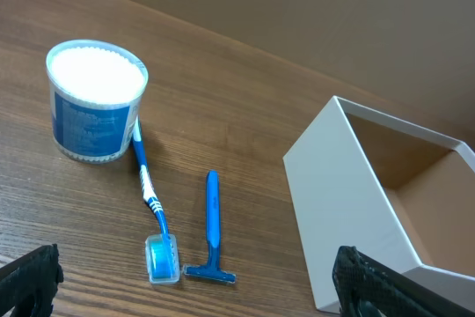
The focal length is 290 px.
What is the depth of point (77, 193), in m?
0.244
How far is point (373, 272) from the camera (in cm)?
7.5
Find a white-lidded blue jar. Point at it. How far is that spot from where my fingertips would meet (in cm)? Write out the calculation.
Where the fingertips would meet: pixel (196, 260), depth ≈ 9.5 cm
White-lidded blue jar: pixel (97, 74), depth ≈ 23.2 cm
Forward = object depth − fingertip depth = 23.2 − 9.5 = 13.7 cm
Right of the fingertips ≈ -8.2 cm
Down from the fingertips ≈ -10.3 cm
Total distance = √(forward² + right² + down²) = √(13.7² + (-8.2)² + (-10.3)²) = 19.0 cm
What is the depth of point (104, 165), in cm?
27.2
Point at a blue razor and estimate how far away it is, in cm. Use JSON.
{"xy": [208, 271], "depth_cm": 23.0}
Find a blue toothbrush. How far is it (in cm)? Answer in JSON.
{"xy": [161, 250], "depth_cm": 22.7}
